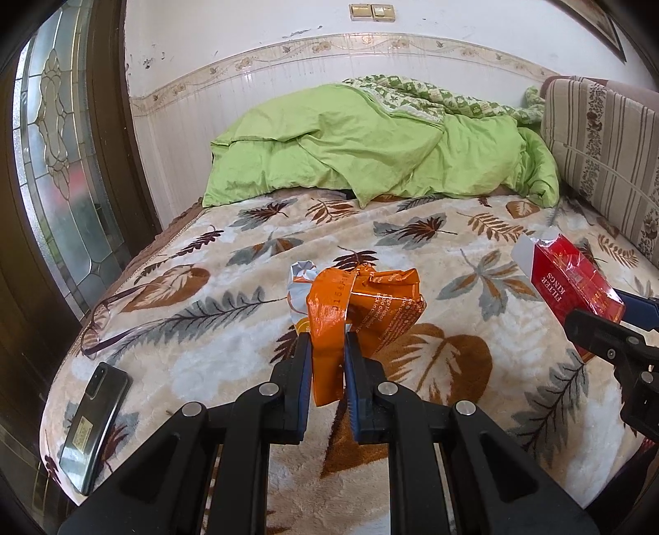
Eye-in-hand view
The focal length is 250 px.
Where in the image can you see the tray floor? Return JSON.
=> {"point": null}
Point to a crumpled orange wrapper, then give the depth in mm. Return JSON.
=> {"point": [363, 309], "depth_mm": 114}
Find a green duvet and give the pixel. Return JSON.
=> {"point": [371, 144]}
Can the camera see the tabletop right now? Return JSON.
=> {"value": false}
